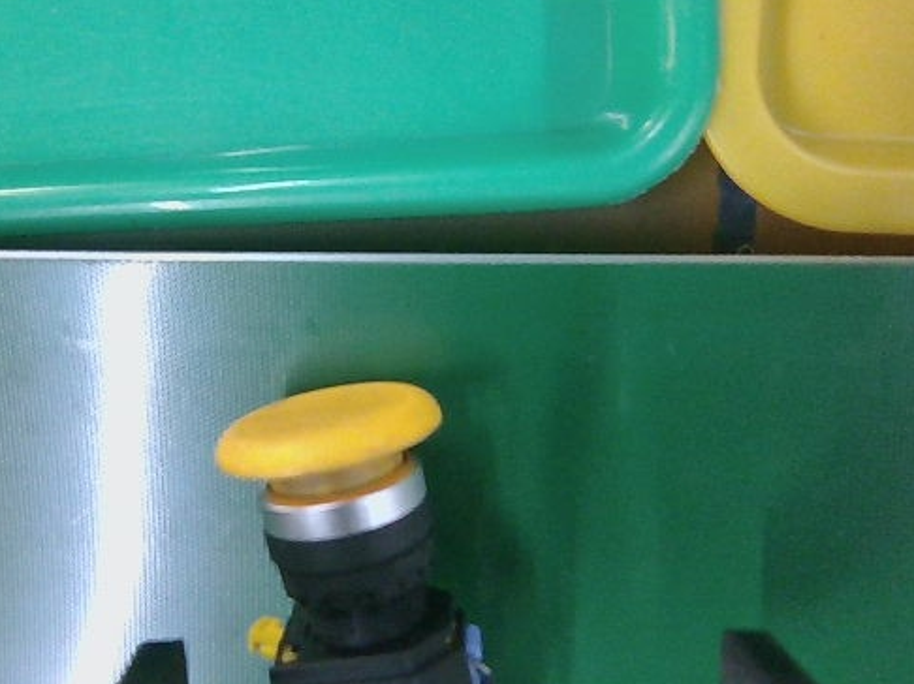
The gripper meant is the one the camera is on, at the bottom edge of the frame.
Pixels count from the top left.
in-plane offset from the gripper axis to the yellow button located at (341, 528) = Left: 18 mm, then up: 31 mm.
